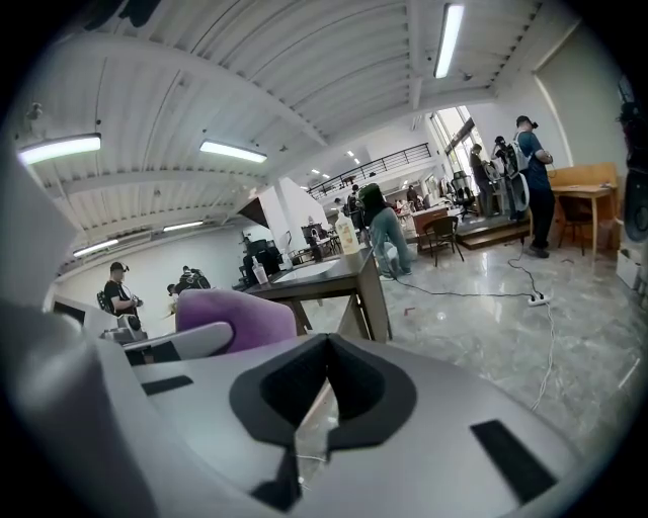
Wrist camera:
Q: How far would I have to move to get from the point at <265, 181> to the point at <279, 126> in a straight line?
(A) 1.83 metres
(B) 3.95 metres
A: A
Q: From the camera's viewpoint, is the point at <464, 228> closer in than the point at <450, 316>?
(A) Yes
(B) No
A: B
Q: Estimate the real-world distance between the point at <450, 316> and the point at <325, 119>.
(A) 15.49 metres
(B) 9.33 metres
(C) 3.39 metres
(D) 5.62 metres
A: C
